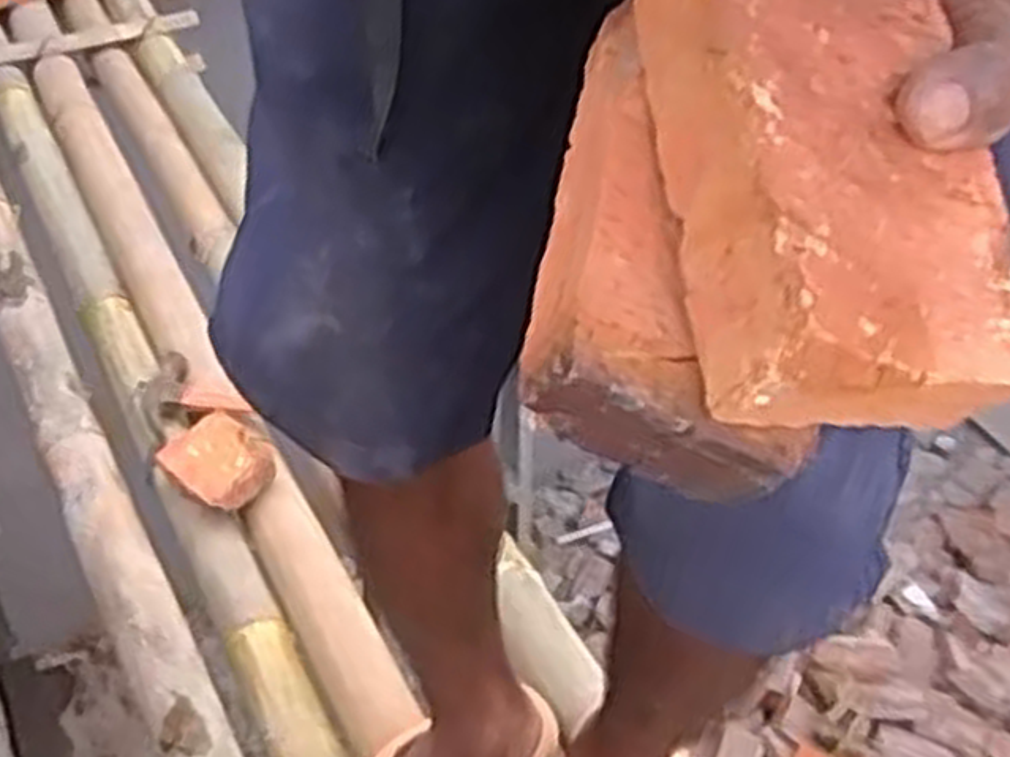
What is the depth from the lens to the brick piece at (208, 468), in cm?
110.5
